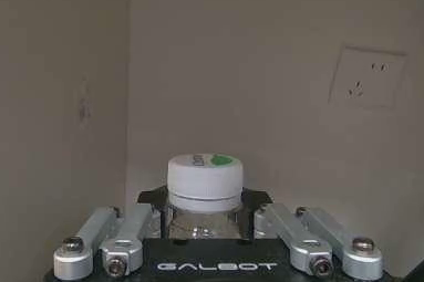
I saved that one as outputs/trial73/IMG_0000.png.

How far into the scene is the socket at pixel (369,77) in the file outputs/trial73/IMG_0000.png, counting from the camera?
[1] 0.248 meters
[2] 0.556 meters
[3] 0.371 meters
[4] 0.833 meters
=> 2
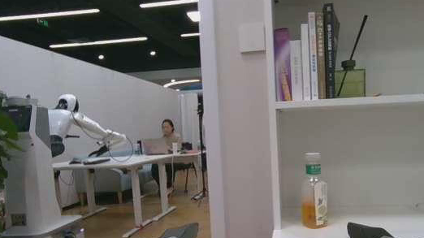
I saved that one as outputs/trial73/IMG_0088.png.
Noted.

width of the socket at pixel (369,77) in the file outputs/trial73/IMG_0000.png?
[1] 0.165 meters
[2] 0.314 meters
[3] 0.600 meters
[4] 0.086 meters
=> 4
